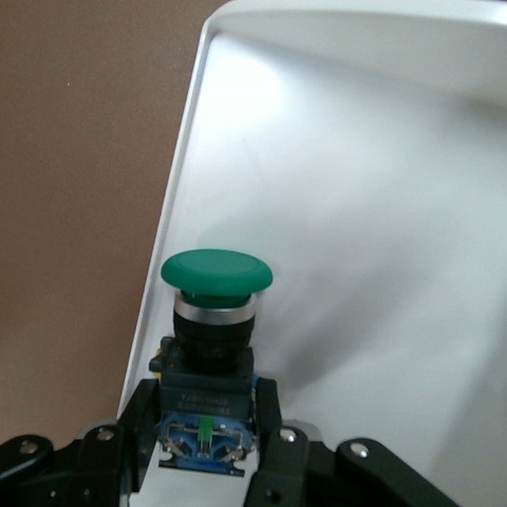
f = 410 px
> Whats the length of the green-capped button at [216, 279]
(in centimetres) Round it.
4 cm
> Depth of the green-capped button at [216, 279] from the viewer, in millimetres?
142 mm
